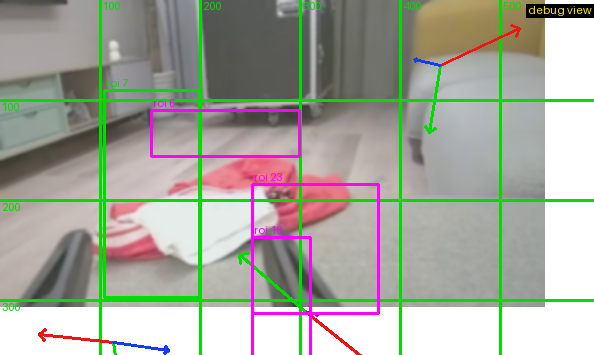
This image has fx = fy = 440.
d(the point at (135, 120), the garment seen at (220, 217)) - 3.15 m
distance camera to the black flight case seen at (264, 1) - 2.74 m
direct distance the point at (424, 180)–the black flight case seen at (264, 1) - 1.50 m
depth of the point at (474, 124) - 1.06 m
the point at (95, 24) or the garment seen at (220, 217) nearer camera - the garment seen at (220, 217)
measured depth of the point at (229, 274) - 0.36 m
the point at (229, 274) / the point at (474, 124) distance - 0.85 m
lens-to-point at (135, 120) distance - 3.38 m
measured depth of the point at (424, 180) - 1.80 m
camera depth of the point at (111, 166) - 2.15 m
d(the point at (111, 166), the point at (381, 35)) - 2.46 m
